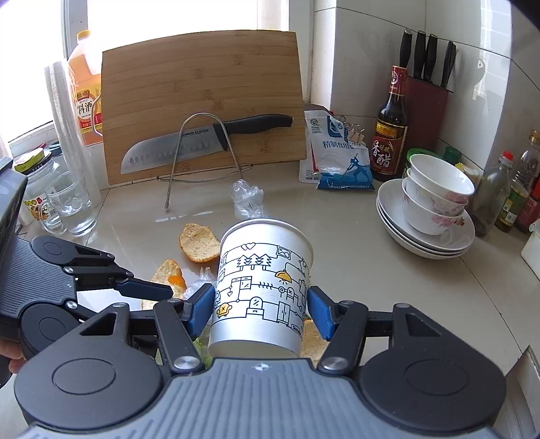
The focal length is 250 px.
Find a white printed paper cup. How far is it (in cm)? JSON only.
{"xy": [262, 290], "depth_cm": 12.0}
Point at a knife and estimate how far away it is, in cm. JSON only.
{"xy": [189, 149], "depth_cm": 37.9}
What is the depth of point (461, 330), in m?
0.23
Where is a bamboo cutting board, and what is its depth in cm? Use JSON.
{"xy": [203, 98], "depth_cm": 36.2}
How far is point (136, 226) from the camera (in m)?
0.38
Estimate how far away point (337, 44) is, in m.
0.38
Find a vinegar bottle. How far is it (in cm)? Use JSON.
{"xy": [392, 128], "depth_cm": 40.5}
